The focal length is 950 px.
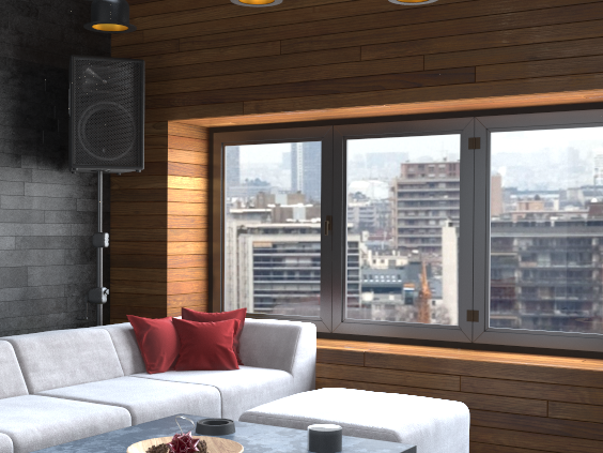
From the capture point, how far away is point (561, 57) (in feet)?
16.3

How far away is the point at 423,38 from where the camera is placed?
17.6 ft

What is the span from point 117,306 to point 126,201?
0.73 metres

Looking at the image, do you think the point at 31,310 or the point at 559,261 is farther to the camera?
the point at 31,310

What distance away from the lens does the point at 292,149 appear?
20.8 feet

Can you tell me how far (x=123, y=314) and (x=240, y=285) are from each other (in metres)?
0.82

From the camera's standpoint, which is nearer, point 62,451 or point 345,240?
point 62,451

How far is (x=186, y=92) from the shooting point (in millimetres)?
6218

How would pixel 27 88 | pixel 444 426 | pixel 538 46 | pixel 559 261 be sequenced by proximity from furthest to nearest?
pixel 27 88 > pixel 559 261 > pixel 538 46 > pixel 444 426

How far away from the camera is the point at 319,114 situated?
588 cm

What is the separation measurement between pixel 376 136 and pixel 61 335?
2.34 metres

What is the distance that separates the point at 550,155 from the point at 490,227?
0.54 metres

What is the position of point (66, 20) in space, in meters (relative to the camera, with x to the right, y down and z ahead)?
(-1.53, -1.34, 6.19)

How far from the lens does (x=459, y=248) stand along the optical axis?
5.73 meters

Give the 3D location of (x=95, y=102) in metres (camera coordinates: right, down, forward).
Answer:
(-1.26, -0.76, 5.80)

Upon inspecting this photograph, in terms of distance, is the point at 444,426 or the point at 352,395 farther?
the point at 352,395

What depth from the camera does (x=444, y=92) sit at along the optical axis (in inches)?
208

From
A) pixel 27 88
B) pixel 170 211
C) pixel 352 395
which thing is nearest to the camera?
pixel 352 395

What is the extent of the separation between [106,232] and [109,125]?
2.49 feet

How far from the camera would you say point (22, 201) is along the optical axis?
5857 mm

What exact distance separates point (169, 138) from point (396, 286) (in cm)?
179

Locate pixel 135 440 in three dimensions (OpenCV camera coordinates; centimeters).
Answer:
(-63, 81, 358)

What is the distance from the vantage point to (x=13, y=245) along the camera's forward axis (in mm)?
5789
